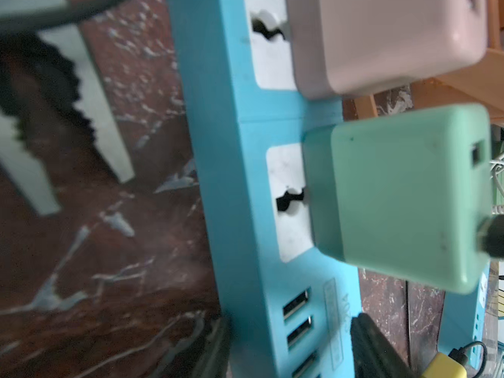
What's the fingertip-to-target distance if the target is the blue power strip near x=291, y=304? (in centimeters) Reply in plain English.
1.5 centimeters.
